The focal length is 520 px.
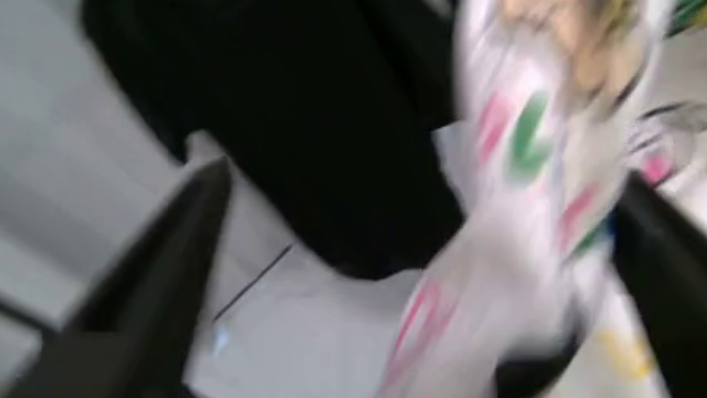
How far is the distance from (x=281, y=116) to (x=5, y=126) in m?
0.762

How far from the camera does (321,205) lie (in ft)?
2.728

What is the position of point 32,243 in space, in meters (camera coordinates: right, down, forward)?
(-0.741, 0.103, 1.207)

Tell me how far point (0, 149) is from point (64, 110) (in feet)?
0.492

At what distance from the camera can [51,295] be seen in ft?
4.269

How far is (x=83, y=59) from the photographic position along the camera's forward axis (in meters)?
1.099

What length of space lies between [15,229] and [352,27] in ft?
3.406

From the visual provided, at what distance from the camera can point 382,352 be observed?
4.172 feet

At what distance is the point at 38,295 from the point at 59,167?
344mm

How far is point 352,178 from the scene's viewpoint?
0.746m

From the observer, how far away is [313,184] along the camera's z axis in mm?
793

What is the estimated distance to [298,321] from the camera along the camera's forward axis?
4.777 feet

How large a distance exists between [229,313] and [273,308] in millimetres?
168

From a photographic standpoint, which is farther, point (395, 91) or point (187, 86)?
point (187, 86)

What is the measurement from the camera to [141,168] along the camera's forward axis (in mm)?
1283

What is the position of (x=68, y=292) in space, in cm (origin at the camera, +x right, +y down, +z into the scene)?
(-71.4, 23.6, 131.6)

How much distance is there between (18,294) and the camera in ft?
4.110

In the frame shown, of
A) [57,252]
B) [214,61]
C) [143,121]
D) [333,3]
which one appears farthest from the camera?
[57,252]

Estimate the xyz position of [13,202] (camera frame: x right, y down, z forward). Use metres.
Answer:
(-0.754, 0.007, 1.158)

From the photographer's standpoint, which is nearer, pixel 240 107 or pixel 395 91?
pixel 395 91

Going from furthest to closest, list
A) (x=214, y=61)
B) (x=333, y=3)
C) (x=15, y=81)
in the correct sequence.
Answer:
1. (x=15, y=81)
2. (x=214, y=61)
3. (x=333, y=3)

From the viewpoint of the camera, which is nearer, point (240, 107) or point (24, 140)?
point (240, 107)

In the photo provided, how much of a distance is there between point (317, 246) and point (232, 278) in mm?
738
